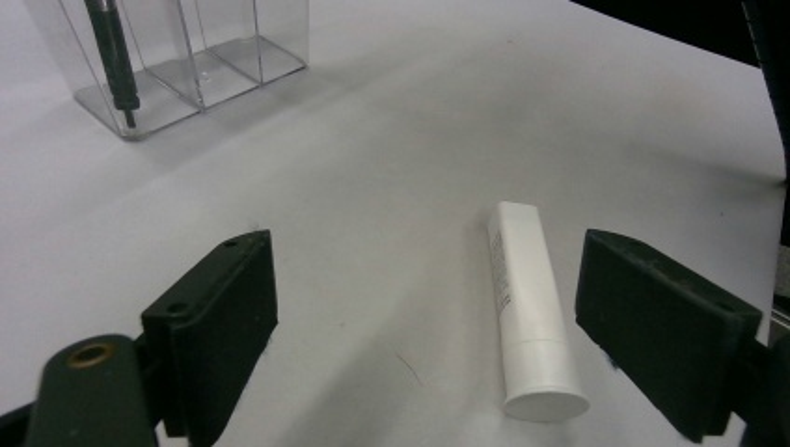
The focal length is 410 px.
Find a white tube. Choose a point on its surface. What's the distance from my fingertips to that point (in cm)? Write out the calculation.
Where the fingertips would meet: pixel (429, 250), depth ≈ 11.4 cm
White tube: pixel (528, 315), depth ≈ 14.4 cm
Forward = object depth - fingertip depth = 14.4 - 11.4 = 3.0 cm
Right of the fingertips ≈ 3.8 cm
Down from the fingertips ≈ 2.5 cm
Total distance = sqrt(forward^2 + right^2 + down^2) = sqrt(3.0^2 + 3.8^2 + 2.5^2) = 5.4 cm
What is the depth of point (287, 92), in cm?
25.3
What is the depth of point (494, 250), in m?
0.178
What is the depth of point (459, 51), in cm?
32.6
